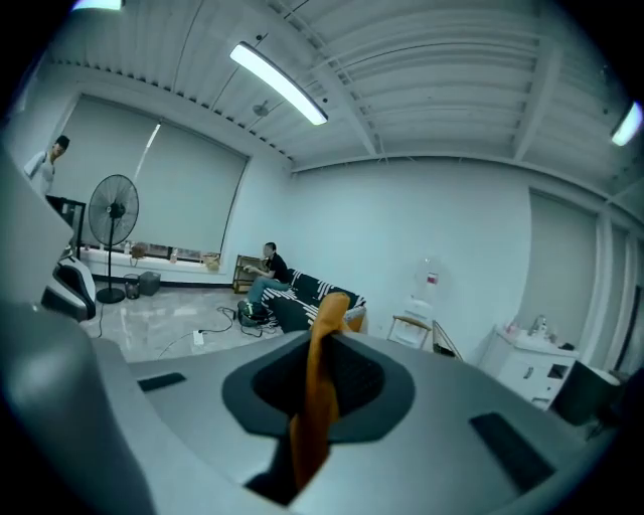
What's the depth to the surface at (220,327)?
Answer:
~1.45 m
The surface at (233,188) — depth?
Answer:
~2.45 m
closer one? the surface at (377,139) / the surface at (284,231)
Answer:
The surface at (377,139)
How much distance separates the camera from the surface at (406,218)?
Answer:
~1.74 m
So how far away from us is the surface at (332,198) in this picture?
Answer:
~2.45 m
